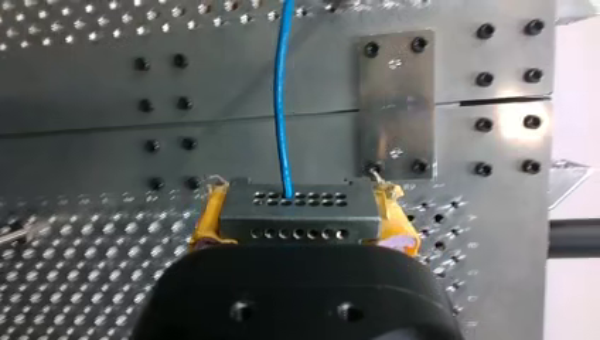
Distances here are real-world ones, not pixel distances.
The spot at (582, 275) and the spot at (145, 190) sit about 36.1 cm from each other.
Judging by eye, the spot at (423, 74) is 30.6 cm from the camera.
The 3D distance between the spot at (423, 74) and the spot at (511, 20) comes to 6.7 cm.
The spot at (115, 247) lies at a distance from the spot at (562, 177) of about 35.5 cm.
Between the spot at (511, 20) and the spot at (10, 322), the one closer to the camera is the spot at (511, 20).
